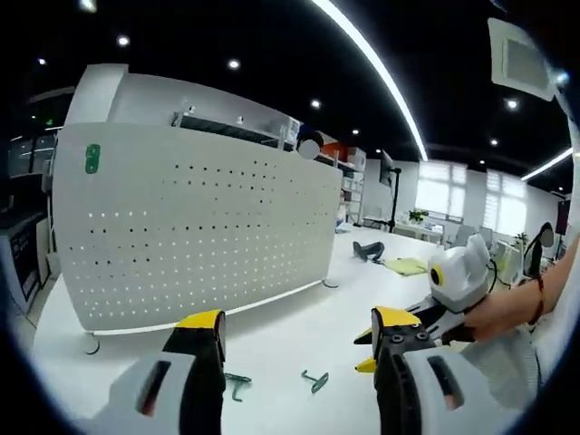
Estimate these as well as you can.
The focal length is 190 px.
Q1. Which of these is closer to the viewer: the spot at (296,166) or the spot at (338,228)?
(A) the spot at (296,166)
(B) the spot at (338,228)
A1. (A)

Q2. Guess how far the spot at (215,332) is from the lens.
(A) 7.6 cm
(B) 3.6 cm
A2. (A)

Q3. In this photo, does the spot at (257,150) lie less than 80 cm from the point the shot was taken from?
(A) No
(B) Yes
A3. (B)

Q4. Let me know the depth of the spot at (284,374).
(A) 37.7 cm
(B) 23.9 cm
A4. (B)

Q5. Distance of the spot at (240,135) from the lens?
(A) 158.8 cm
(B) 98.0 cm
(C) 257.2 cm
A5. (C)

